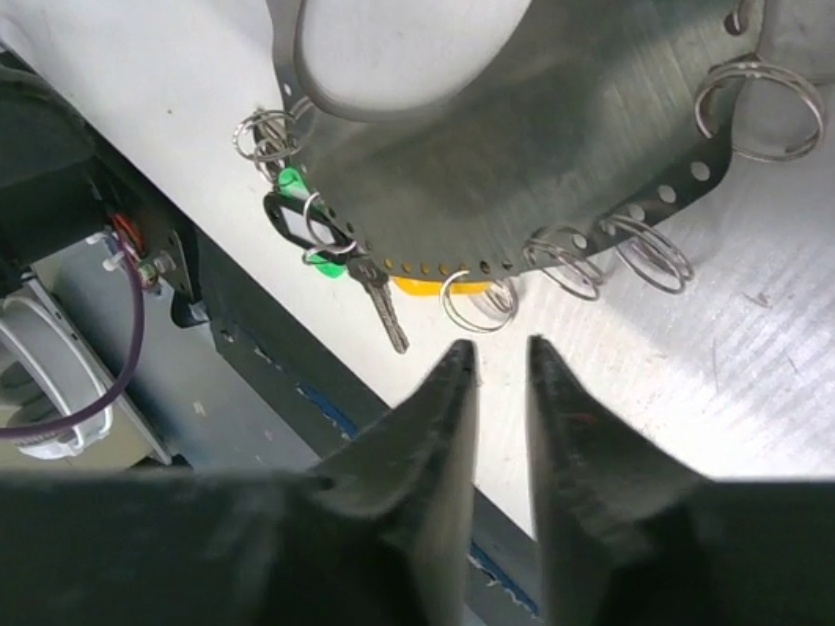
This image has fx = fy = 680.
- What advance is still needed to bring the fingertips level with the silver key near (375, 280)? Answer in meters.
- 0.072 m
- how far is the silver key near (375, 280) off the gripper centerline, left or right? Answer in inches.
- 1.8 in left
